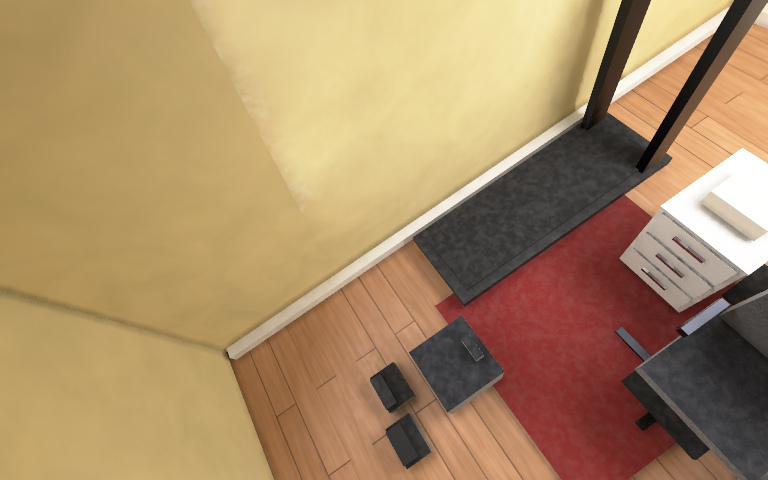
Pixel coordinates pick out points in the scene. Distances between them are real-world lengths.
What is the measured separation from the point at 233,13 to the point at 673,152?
9.546 ft

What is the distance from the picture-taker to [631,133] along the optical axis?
2683 millimetres

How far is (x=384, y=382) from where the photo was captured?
7.734ft

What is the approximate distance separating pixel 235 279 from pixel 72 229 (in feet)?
2.898

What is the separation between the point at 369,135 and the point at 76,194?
1248 mm

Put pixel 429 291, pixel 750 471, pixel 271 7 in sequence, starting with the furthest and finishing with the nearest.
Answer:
1. pixel 429 291
2. pixel 750 471
3. pixel 271 7

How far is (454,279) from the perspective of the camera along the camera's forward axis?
253.1 cm

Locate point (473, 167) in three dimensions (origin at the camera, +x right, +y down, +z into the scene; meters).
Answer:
(0.647, -0.524, 2.773)

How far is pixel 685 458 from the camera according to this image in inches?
77.99

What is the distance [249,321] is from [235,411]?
22.70 inches

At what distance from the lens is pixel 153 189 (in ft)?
5.063

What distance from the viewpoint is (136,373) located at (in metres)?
1.891

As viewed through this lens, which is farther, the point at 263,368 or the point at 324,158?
the point at 263,368

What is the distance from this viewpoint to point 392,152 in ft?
7.108

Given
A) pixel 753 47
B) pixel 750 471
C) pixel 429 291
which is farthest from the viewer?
pixel 753 47

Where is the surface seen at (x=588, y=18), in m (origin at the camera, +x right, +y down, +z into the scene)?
(1.183, -1.282, 2.218)

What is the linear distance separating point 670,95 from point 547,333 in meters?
2.087

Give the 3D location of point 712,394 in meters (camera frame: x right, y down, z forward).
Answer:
(1.392, 0.655, 1.624)

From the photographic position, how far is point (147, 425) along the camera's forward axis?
1.755 metres

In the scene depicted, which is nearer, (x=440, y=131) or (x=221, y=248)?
(x=221, y=248)

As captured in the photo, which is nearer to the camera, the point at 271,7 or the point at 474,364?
the point at 271,7

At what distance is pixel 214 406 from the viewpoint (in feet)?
7.542

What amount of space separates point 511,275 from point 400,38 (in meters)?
1.636
